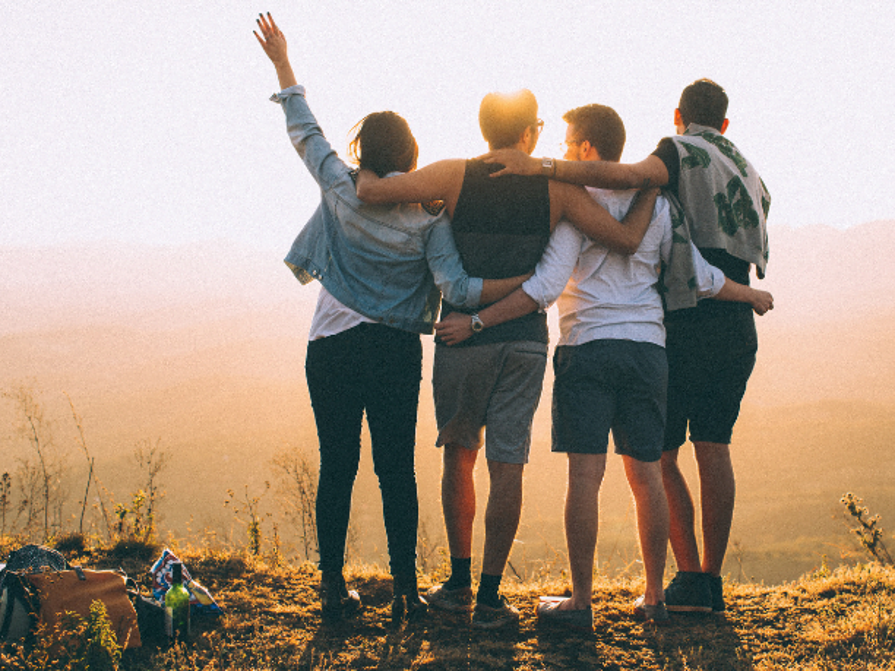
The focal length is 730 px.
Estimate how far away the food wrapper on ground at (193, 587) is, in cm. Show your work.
Endpoints: (163, 550), (221, 614)
Actual span: about 37.9 cm
Apparent span = sqrt((221 - 163)^2 + (614 - 550)^2) = 86 px
Distance = focal length * actual span / apparent span = 730 * 37.9 / 86 = 321.7 cm
